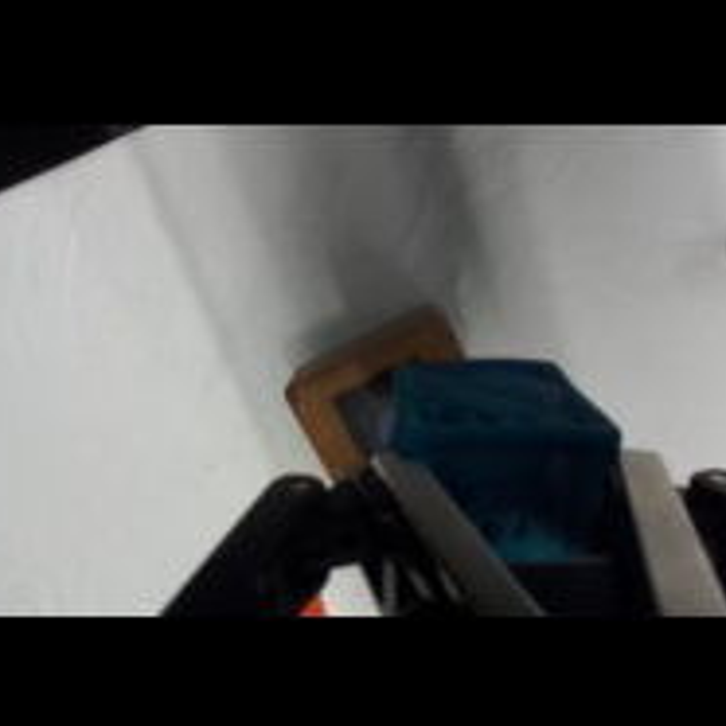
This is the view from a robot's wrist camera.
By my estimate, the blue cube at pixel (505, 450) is 11.3cm from the camera.
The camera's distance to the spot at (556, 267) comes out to 24.7cm.
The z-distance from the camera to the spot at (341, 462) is 24.0cm.
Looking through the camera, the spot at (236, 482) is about 28.7cm away.
